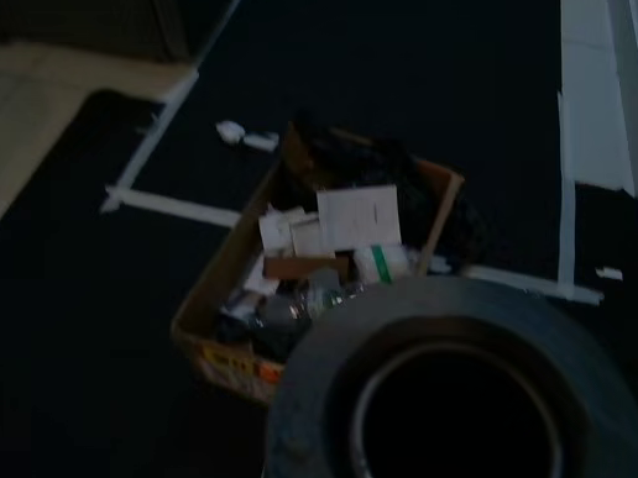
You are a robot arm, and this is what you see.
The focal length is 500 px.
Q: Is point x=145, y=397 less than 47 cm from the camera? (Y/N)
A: N
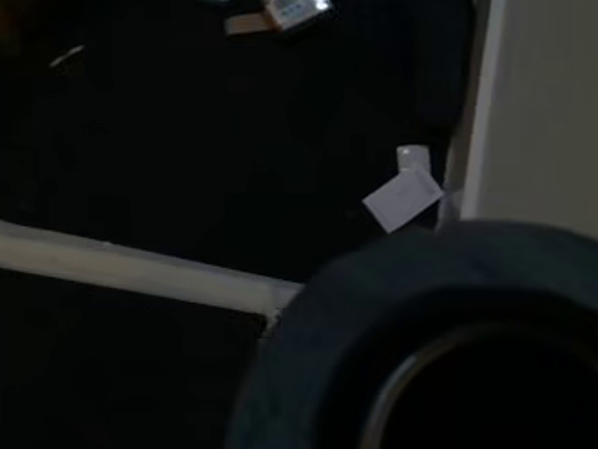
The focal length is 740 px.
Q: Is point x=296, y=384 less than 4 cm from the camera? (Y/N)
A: N
